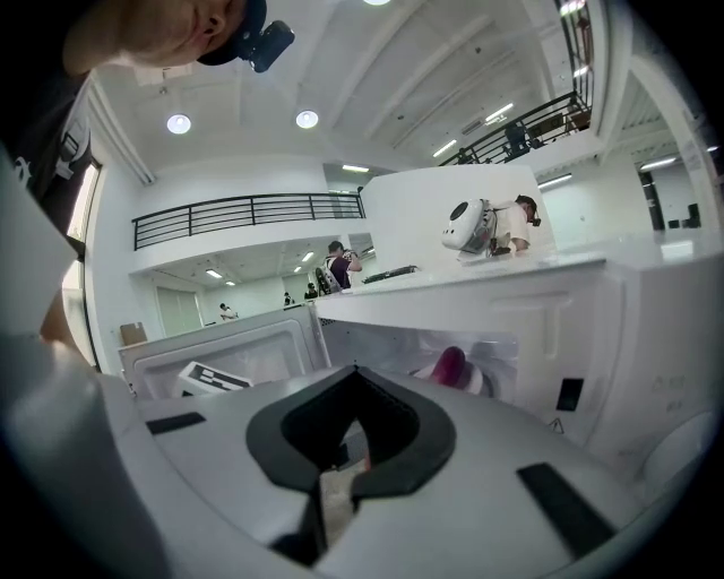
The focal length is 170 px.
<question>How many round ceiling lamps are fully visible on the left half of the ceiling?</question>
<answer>Two</answer>
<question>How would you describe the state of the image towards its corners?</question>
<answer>The corners are dark, with the scene curved as if seen through a fisheye lens.</answer>
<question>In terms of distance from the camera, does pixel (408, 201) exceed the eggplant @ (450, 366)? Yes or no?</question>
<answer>Yes.</answer>
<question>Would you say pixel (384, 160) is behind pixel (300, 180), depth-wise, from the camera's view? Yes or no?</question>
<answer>Yes.</answer>
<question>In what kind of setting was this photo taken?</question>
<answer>A large white indoor hall</answer>
